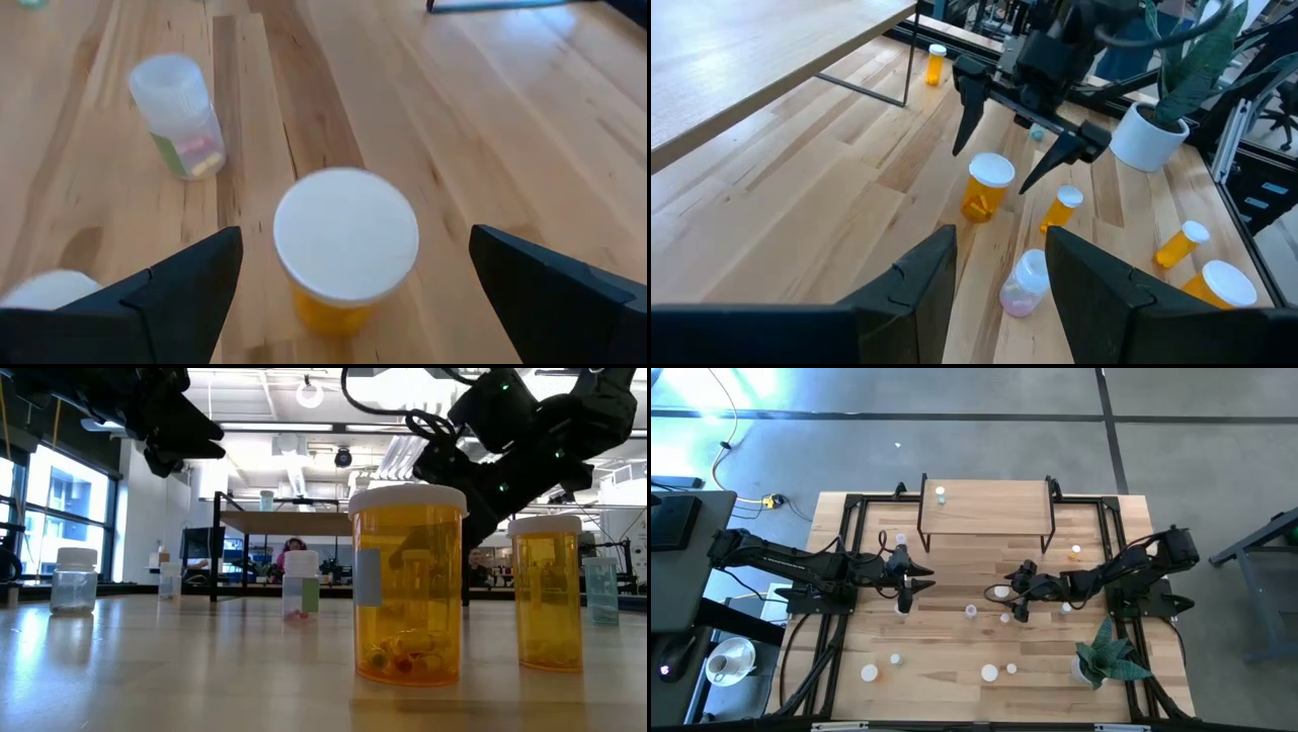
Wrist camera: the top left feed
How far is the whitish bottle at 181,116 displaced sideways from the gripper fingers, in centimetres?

7.9 to the left

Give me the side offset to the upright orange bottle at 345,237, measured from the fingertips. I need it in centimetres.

0.6 to the left

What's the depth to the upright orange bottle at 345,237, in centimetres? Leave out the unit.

9.9

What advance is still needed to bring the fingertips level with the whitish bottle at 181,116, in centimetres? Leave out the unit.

5.7

